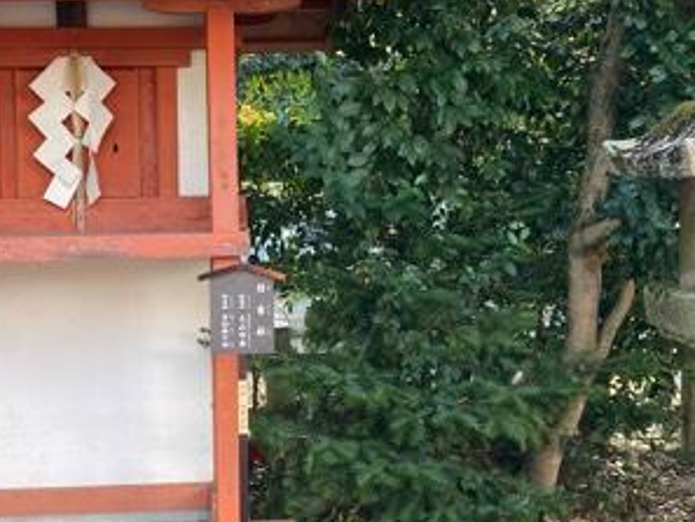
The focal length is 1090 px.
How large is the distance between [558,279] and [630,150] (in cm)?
189

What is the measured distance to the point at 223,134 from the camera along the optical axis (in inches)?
186

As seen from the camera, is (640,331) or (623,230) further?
(640,331)

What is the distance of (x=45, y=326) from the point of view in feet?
17.4

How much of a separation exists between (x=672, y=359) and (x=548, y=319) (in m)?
0.75

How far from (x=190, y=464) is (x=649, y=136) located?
9.07 feet

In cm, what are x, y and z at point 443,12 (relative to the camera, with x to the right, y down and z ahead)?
(46, -120, 528)

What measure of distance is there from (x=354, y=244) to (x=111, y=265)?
124 cm

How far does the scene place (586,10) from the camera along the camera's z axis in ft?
19.2

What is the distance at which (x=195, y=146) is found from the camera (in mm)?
5261

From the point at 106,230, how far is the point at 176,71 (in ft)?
2.80

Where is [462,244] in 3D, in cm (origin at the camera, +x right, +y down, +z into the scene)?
(56, -8, 544)

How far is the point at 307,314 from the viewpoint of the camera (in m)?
5.61

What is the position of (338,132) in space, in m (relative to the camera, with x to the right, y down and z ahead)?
(-0.05, -0.61, 5.17)

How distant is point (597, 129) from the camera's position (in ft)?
18.0

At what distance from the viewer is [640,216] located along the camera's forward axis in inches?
199

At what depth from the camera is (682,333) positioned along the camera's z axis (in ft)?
12.8

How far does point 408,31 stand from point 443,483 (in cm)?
220

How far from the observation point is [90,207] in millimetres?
5104
